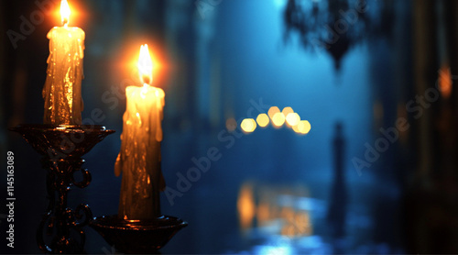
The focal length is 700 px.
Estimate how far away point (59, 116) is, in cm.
49.5
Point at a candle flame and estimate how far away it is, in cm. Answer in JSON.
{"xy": [145, 65], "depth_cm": 48.0}
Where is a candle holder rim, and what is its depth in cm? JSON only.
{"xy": [60, 127], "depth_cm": 47.1}
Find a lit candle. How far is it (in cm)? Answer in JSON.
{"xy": [142, 147], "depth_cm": 45.4}
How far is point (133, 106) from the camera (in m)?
0.46
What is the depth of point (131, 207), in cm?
45.3
